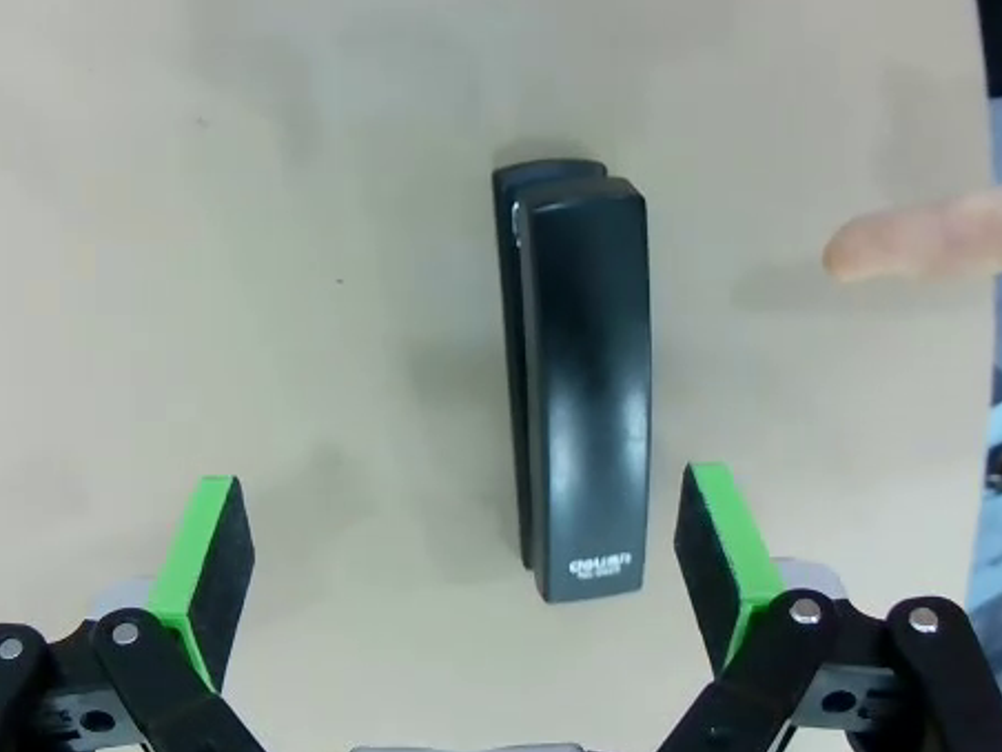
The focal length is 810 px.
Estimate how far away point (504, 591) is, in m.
0.235
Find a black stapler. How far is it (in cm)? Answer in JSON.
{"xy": [570, 222], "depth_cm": 17.3}
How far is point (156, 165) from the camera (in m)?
0.221
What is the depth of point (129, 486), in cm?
22.7
